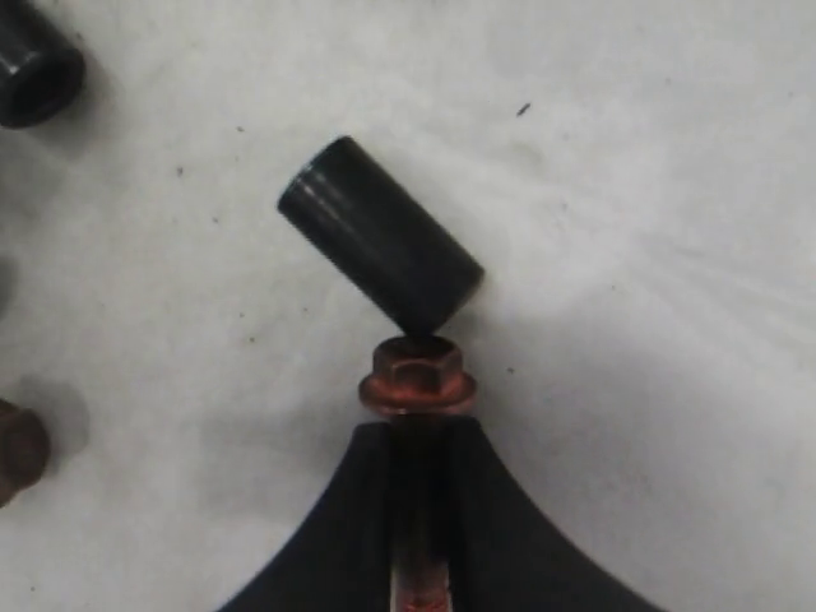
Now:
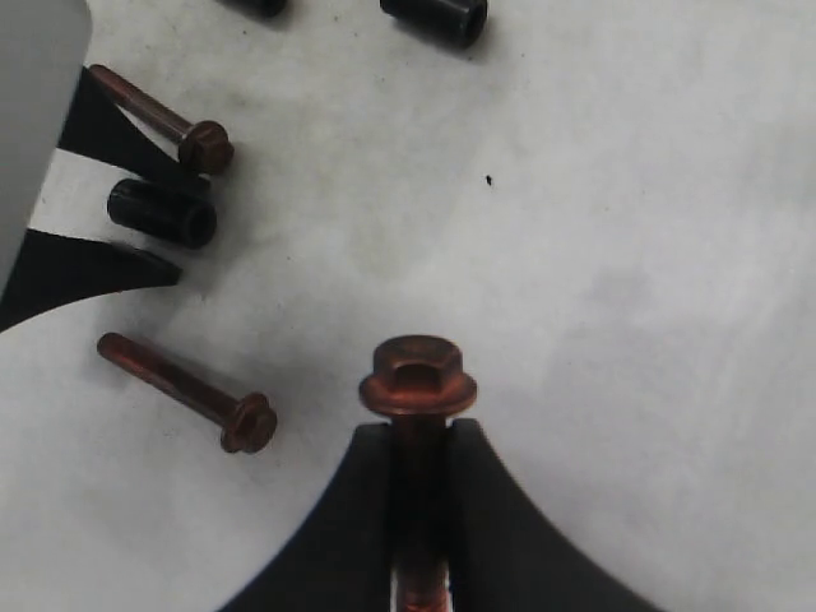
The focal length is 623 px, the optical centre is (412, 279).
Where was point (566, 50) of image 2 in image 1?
[571, 351]
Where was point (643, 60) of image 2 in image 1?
[685, 408]
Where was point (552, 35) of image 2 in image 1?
[556, 316]
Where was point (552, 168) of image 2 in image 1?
hidden
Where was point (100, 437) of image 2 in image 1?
out of view
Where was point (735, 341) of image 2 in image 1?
out of view
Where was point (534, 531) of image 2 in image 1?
on the gripper
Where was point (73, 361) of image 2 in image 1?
out of view
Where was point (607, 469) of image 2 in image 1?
out of view
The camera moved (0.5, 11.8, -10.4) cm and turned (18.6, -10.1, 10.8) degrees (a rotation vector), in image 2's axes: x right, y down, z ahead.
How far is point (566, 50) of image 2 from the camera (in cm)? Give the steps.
Match in image 1: (571, 351)
Lens distortion: small
Corrected for the turn = (571, 351) rotated by (-18.6, 10.1, -10.8) degrees = (750, 535)
Parallax in y = 535 − 50 = 485 px
Pixels from centre = 535 − 279 = 256 px
Depth = (focal length × move down − pixels from centre × move ahead) ÷ parallax = (623 × 11.8 − 256 × (-10.4)) ÷ 485 = (7351.4 − (-2662.4)) ÷ 485 = 10013.8 ÷ 485 = 20.6 cm
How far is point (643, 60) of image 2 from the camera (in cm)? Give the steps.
Match in image 1: (685, 408)
Lens distortion: small
Corrected for the turn = (685, 408) rotated by (-18.6, 10.1, -10.8) degrees = (922, 589)
Parallax in y = 589 − 60 = 529 px
Pixels from centre = 589 − 279 = 310 px
Depth = (focal length × move down − pixels from centre × move ahead) ÷ parallax = (623 × 11.8 − 310 × (-10.4)) ÷ 529 = (7351.4 − (-3224)) ÷ 529 = 10575.4 ÷ 529 = 20.0 cm
